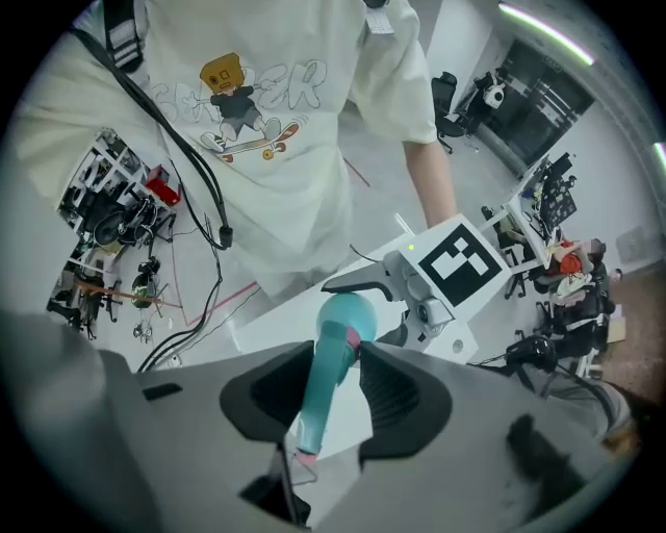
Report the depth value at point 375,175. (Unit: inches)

70.5

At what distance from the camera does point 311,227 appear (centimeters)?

31.2

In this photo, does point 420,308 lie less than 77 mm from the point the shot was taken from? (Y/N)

N.

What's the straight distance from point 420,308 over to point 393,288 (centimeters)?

3.7

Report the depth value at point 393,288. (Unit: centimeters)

17.0

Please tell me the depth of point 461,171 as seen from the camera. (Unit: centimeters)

196.9

